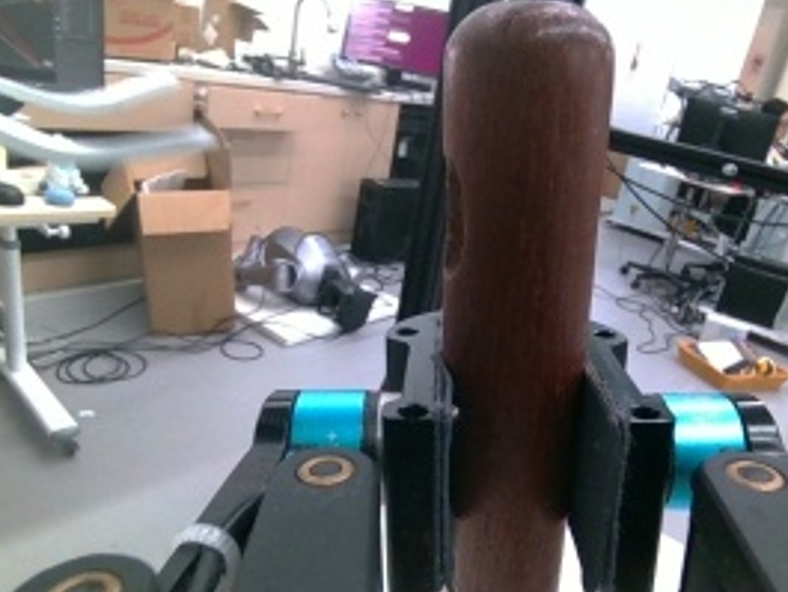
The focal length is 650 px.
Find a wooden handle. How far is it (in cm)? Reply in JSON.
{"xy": [527, 99], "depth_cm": 7.7}
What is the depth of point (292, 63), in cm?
303.0
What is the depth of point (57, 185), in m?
1.372
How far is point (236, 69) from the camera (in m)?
2.721
